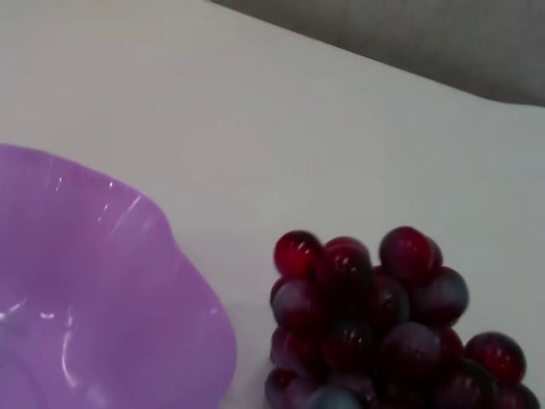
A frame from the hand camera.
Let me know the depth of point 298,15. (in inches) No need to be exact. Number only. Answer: 20
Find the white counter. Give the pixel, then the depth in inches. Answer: 298,127, 15 in
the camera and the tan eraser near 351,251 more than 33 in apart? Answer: No tan eraser in view
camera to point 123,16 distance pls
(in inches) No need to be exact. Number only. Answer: 18
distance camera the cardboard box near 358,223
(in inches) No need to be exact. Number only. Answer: Not visible
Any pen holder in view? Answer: No
